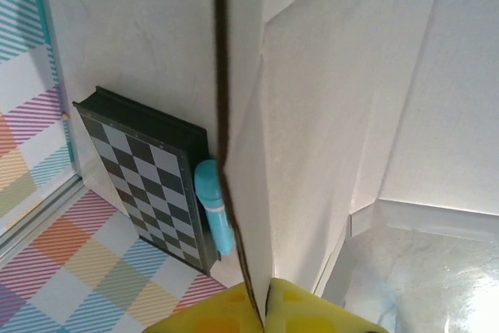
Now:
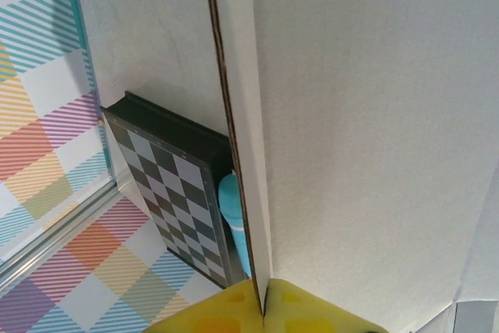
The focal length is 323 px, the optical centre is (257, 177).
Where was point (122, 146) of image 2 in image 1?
[95, 140]
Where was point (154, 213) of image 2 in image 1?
[126, 202]
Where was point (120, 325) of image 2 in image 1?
[96, 315]
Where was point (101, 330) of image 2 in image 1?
[76, 322]
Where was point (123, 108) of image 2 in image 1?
[97, 103]
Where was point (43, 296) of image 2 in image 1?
[12, 295]
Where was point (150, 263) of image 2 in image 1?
[122, 254]
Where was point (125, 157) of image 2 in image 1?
[98, 150]
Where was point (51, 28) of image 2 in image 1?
[16, 24]
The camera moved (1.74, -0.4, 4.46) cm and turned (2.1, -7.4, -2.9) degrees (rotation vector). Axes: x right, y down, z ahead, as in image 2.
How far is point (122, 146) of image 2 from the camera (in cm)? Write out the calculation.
In image 1: (95, 140)
Lens distortion: small
Without the rotation = (95, 140) rotated by (-2.1, 7.4, 2.9) degrees = (146, 147)
Shift in x = 146 − 122 = 24 px
Pixels from centre = 146 − 257 = -111 px
Depth = (focal length × move right − pixels from centre × move ahead) / shift = (323 × 1.74 − (-111) × 4.46) / 24 = (562.02 − (-495.06)) / 24 = 1057.08 / 24 = 44.0 cm
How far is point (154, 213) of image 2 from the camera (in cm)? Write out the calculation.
In image 1: (126, 202)
Lens distortion: small
Without the rotation = (126, 202) rotated by (-2.1, 7.4, 2.9) degrees = (171, 207)
Shift in x = 171 − 154 = 17 px
Pixels from centre = 171 − 257 = -86 px
Depth = (focal length × move right − pixels from centre × move ahead) / shift = (323 × 1.74 − (-86) × 4.46) / 17 = (562.02 − (-383.56)) / 17 = 945.58 / 17 = 55.6 cm
